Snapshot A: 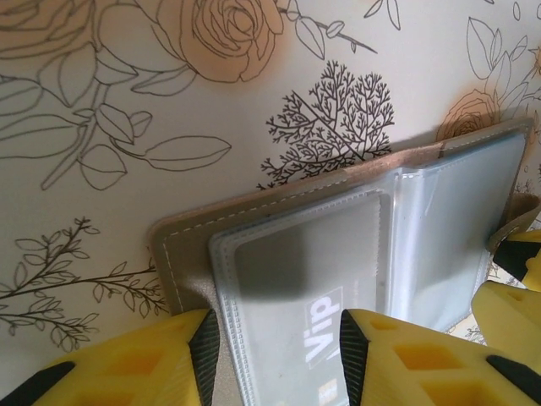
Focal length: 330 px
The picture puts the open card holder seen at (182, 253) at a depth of 84 millimeters.
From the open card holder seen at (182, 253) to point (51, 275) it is 29 millimeters.
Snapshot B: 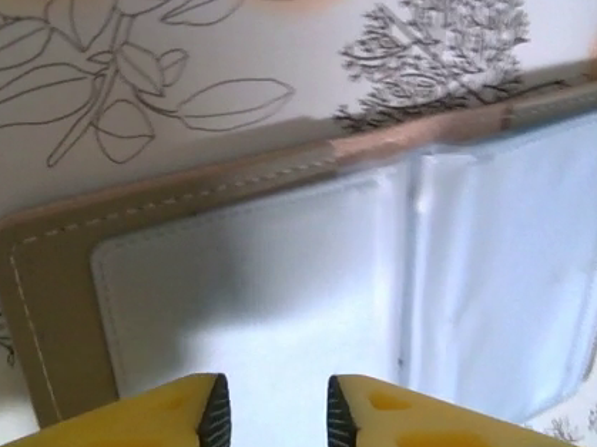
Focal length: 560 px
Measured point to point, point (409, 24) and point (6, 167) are 73 millimeters apart.
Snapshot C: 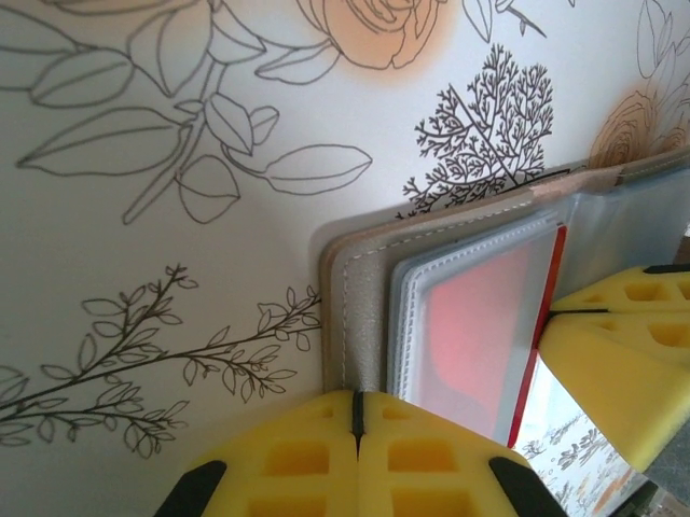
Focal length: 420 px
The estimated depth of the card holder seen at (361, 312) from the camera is 83 millimeters.
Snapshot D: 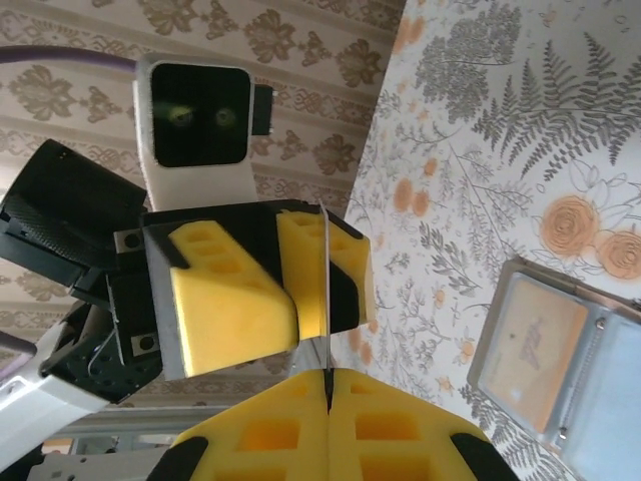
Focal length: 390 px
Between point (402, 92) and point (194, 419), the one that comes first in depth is point (402, 92).
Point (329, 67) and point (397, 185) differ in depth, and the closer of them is point (397, 185).
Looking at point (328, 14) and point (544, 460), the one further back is point (328, 14).
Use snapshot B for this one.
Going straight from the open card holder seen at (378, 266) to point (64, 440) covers 68 millimeters.
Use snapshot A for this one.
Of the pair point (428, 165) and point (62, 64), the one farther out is point (428, 165).
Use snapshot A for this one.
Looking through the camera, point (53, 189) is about 67 millimeters away.
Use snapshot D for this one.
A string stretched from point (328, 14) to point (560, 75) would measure 377 millimeters.
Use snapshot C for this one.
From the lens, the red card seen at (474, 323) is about 101 millimeters away.
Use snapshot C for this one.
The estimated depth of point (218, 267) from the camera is 66 millimeters.
